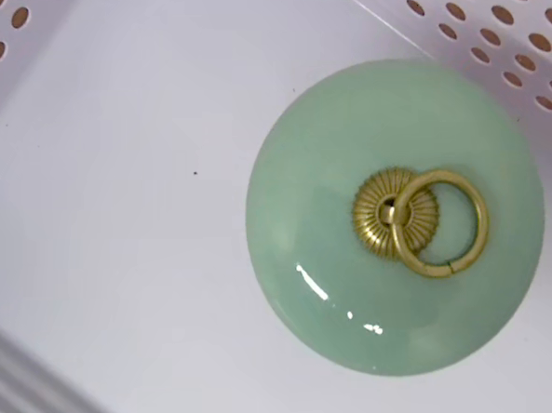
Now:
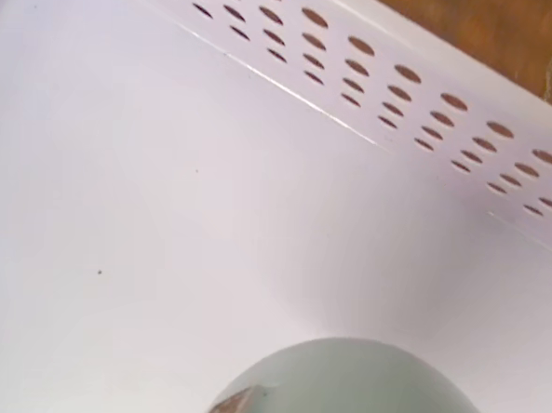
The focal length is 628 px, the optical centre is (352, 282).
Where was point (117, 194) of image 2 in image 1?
[219, 102]
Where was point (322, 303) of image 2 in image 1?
hidden
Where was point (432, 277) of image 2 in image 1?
hidden
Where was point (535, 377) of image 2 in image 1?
out of view
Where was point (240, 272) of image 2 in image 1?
hidden
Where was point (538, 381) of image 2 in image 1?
out of view
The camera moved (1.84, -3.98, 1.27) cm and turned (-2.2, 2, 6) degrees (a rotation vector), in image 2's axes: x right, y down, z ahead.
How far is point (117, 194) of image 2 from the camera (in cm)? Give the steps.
Match in image 1: (219, 102)
Lens distortion: small, but non-square pixels can throw off triangulation
Depth ≈ 23.3 cm
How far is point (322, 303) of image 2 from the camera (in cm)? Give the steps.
Match in image 1: hidden, so can't triangulate
Depth ≈ 23.6 cm
